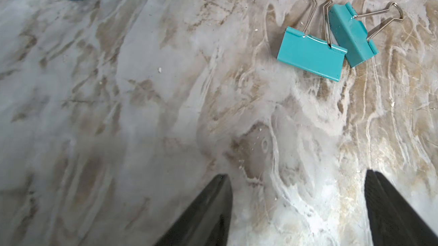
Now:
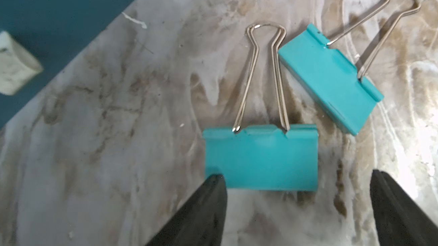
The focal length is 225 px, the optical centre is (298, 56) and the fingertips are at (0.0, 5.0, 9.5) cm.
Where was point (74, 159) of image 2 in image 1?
[176, 24]
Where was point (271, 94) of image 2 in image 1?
[315, 32]
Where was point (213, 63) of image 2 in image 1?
[284, 3]
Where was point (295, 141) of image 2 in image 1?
[333, 52]
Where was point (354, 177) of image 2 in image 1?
[351, 93]
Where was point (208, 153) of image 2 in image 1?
[284, 41]
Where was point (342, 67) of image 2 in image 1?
[360, 30]
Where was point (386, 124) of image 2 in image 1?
[374, 72]
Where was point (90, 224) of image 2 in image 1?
[176, 67]
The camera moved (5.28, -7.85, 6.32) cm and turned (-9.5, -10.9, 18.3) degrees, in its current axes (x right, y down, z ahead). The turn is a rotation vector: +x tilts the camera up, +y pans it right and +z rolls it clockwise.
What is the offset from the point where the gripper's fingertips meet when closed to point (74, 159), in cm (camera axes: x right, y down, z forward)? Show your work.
Match in image 1: (176, 24)
Lens distortion: small
Corrected for the turn = (176, 24) rotated by (9.5, 10.9, -18.3) degrees = (215, 21)
Parallax in x = 215 - 74 = 141 px
Pixels from centre = 215 - 298 = -83 px
Depth = (focal length * move right - pixels from centre * move ahead) / parallax = (225 * 5.28 - (-83) * 6.32) / 141 = (1188 - (-524.56)) / 141 = 1712.56 / 141 = 12.1 cm
Right of the camera ~ -12.1 cm
Down from the camera ~ 5.2 cm
Offset = (right, down, depth) - fingertips = (-12.1, 5.2, 12.1) - (0.0, 5.0, 9.5) = (-12.1, 0.2, 2.6) cm
Between the fingers? no
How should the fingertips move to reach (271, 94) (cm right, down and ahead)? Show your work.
Match in image 1: (315, 32)
Lens distortion: small
Corrected for the turn = (315, 32) rotated by (9.5, 10.9, -18.3) degrees = (345, -19)
Parallax in y = -19 - 94 = -113 px
Pixels from centre = -19 - 56 = -75 px
Depth = (focal length * move down - pixels from centre * move ahead) / parallax = (225 * (-7.85) - (-75) * 6.32) / (-113) = (-1766.25 - (-474)) / (-113) = -1292.25 / (-113) = 11.4 cm
Right of the camera = (x - centre x) * depth / focal length = (271 - 298) * 11.4 / 225 = -1.4 cm
Down from the camera = (y - centre y) * depth / focal length = (94 - 56) * 11.4 / 225 = 1.9 cm
Offset = (right, down, depth) - fingertips = (-1.4, 1.9, 11.4) - (0.0, 5.0, 9.5) = (-1.4, -3.1, 1.9) cm
Between the fingers? no
